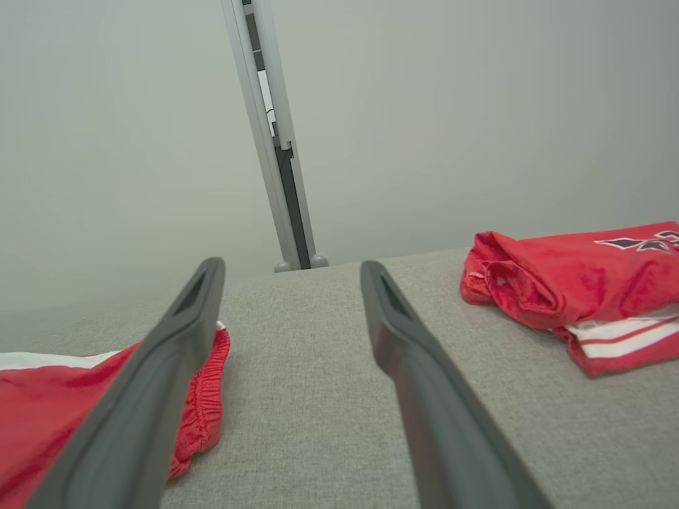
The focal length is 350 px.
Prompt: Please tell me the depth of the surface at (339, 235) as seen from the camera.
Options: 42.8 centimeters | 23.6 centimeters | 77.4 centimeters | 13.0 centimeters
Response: 77.4 centimeters

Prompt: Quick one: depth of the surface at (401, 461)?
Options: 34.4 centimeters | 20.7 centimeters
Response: 20.7 centimeters

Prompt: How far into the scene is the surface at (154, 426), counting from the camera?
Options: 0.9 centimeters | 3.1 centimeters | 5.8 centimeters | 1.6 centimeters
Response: 5.8 centimeters

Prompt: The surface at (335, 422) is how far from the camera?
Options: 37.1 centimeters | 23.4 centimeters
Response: 23.4 centimeters

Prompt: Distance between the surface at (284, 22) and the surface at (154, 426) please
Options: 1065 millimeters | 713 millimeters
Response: 713 millimeters

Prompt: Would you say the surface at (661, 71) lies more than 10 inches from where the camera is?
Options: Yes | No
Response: Yes

